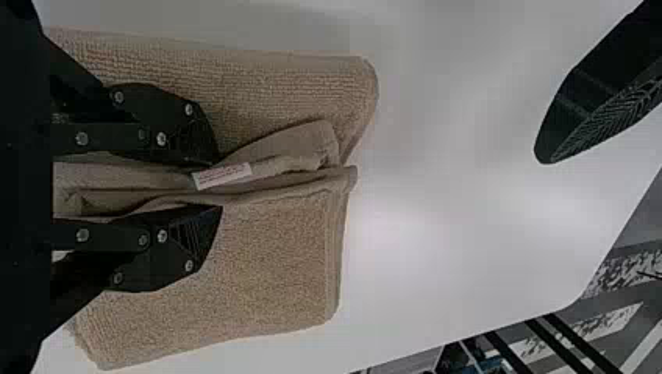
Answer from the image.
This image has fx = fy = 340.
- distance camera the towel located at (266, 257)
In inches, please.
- 9.8 inches
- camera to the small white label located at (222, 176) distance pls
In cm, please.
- 21.0 centimetres
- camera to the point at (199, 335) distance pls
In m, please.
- 0.254 metres
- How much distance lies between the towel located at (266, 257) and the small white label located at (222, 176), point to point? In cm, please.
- 7.3 centimetres
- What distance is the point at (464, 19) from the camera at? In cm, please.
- 25.5 centimetres
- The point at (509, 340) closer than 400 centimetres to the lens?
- yes
